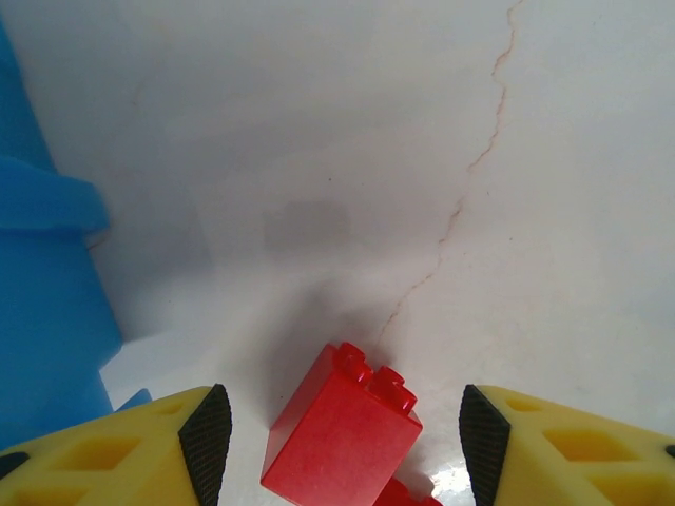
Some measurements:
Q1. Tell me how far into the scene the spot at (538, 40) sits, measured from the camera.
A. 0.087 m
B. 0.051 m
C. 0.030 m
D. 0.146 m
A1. D. 0.146 m

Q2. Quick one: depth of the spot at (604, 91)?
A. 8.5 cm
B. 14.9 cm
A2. B. 14.9 cm

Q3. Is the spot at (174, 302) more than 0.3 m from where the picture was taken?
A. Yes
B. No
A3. B. No

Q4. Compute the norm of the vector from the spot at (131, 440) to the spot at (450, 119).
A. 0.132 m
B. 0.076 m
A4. A. 0.132 m

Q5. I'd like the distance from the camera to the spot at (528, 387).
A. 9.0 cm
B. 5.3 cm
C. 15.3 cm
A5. C. 15.3 cm

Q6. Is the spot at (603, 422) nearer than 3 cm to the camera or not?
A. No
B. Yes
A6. A. No

